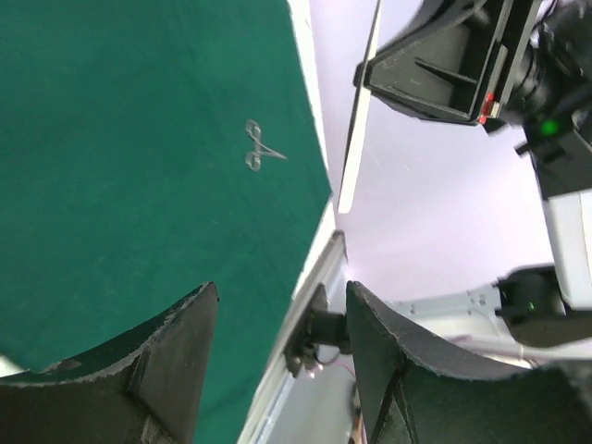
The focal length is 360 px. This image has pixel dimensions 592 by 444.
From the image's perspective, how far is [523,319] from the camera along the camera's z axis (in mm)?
454

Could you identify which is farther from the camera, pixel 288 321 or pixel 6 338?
pixel 288 321

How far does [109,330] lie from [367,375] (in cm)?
24.5

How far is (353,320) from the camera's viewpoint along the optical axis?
0.128 m

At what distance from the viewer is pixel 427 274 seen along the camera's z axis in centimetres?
88.1

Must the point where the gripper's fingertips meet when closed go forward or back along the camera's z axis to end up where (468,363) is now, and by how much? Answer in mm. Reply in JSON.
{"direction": "back", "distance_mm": 81}

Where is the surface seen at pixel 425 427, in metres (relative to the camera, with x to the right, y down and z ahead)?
(0.021, 0.035, 0.061)

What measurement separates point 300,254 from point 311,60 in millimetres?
376

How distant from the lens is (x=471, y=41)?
0.232 m

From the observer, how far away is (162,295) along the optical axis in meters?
0.333

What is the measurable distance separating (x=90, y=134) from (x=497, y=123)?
33.2cm

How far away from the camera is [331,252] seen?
0.828 metres

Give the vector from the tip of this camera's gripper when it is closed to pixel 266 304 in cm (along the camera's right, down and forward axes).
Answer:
(-4.3, 9.2, 38.0)

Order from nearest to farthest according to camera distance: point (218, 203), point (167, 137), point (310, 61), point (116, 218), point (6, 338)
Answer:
point (6, 338), point (116, 218), point (167, 137), point (218, 203), point (310, 61)

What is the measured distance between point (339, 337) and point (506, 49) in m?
0.513

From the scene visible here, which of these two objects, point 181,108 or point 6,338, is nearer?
point 6,338

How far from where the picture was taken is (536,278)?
0.473 m

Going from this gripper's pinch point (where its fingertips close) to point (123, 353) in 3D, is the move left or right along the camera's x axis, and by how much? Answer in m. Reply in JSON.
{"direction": "left", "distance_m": 0.031}

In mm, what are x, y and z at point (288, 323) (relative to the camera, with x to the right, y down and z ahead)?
(-24, 167, 613)

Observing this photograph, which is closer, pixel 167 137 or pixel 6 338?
pixel 6 338

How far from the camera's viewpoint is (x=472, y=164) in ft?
2.402

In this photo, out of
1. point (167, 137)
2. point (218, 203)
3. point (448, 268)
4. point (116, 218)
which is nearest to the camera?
point (116, 218)

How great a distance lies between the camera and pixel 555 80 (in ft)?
0.945

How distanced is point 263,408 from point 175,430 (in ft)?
1.600

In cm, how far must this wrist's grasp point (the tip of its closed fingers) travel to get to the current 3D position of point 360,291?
3.6

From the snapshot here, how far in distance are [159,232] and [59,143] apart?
112mm

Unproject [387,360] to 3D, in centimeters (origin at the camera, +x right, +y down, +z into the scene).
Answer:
(2.0, 3.2, 8.4)
